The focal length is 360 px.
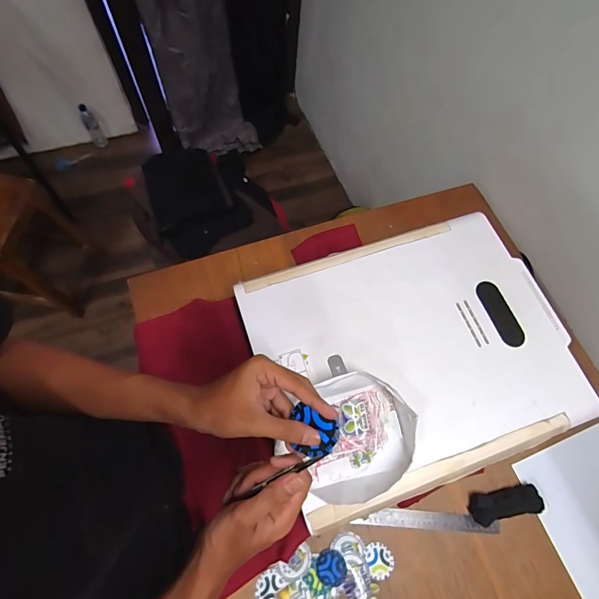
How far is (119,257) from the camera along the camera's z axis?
5.355 feet

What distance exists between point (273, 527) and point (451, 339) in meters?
0.412

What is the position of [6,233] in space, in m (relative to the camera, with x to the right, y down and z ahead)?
(-0.899, -0.203, 1.096)

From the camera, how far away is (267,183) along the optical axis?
1.915 m

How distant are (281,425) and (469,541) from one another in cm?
53.7

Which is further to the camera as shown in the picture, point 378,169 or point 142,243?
point 378,169

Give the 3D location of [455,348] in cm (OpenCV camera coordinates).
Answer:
(26.1, 8.2, 59.8)

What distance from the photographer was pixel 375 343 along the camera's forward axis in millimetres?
592

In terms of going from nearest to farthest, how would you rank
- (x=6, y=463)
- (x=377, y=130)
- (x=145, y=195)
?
(x=6, y=463) → (x=145, y=195) → (x=377, y=130)

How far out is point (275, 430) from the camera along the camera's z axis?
344 mm

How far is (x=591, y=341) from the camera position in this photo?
0.825 meters

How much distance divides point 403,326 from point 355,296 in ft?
0.317

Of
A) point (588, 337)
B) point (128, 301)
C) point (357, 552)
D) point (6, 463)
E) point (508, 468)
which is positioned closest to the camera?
point (6, 463)

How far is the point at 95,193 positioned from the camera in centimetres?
173.9

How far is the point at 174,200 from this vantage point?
1.080 meters

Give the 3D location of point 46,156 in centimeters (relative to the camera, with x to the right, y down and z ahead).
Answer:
(-128.3, -72.5, 181.5)

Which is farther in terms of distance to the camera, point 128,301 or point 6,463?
point 128,301

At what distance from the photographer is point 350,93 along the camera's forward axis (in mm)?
1693

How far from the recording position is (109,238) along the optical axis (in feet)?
5.463

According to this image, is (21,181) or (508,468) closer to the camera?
(508,468)

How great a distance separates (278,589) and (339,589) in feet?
0.337

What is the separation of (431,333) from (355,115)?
151.4 centimetres

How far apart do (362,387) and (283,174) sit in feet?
5.313
